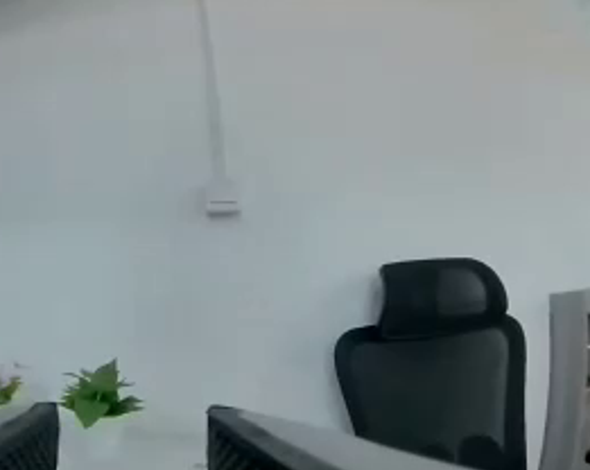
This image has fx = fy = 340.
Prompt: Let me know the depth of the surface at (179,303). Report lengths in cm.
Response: 80.2 centimeters

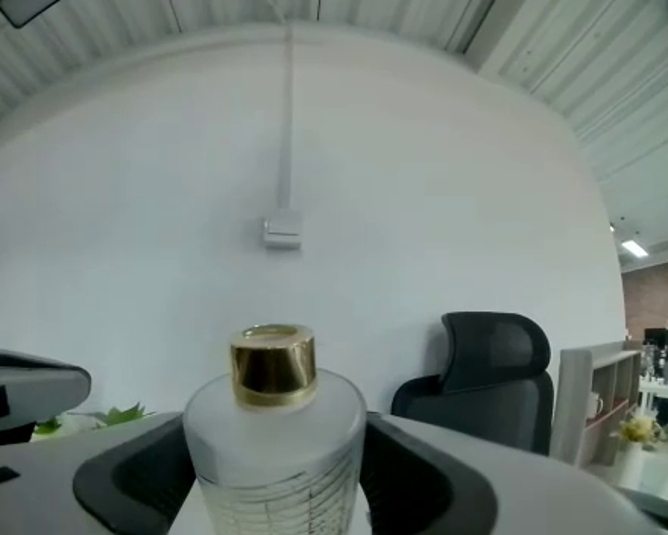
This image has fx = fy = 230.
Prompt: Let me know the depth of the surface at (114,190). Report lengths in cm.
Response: 48.8 centimeters

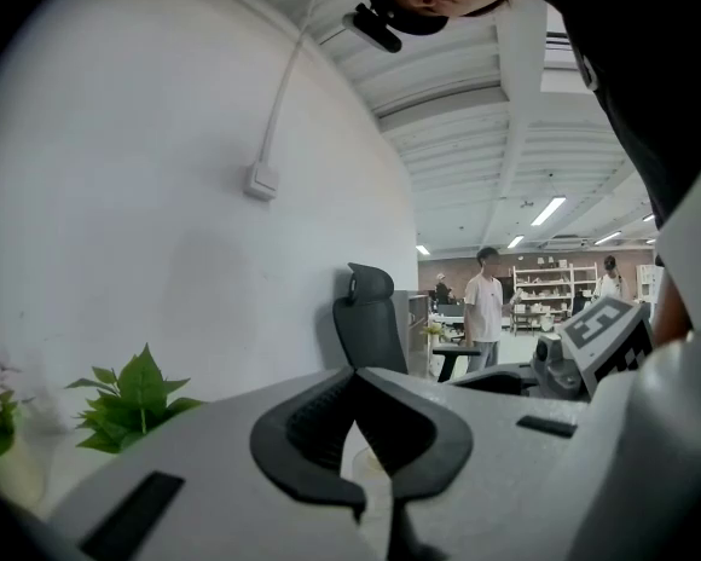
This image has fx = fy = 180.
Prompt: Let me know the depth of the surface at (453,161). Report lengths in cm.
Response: 194.4 centimeters

